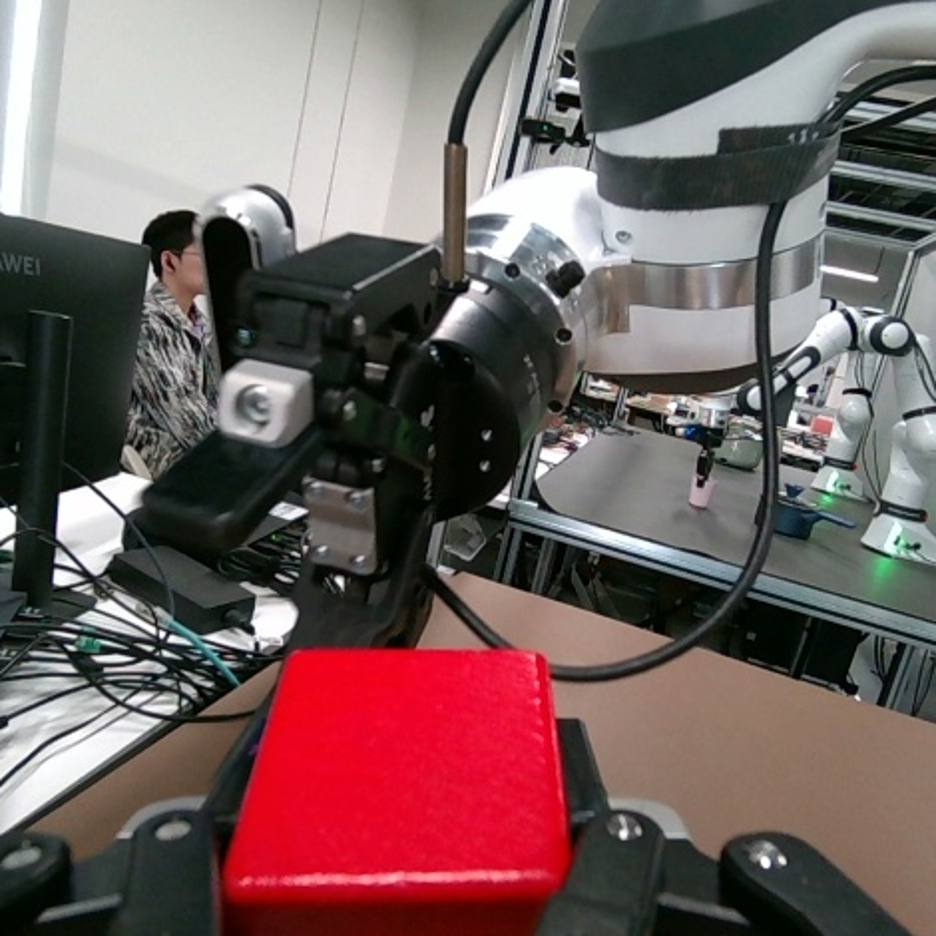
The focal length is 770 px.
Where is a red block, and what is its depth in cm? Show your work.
Pixel: (403, 787)
Edges: (245, 792), (566, 792)
Size in the image = 566 − 245 = 321 px
True size ≈ 5.1 cm
Depth = focal length × true size / size in the image = 770 × 5.1 / 321 = 12.2 cm
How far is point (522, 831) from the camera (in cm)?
11.6
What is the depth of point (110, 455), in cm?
102.6
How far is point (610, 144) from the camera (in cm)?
30.5
